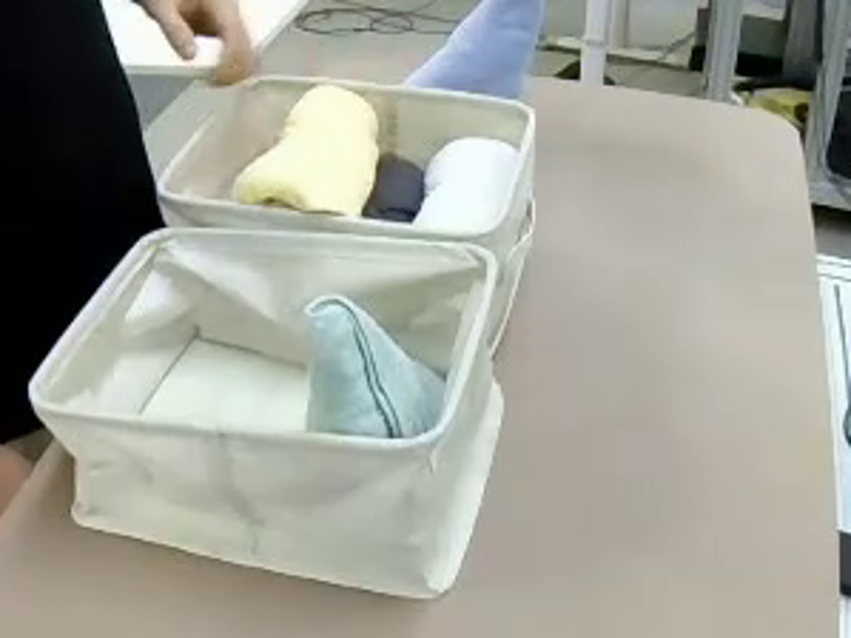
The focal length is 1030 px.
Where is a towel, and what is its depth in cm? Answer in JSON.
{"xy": [368, 388], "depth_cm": 59.0}
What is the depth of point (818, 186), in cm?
247.6
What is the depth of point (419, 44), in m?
3.750
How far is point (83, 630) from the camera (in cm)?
66.0
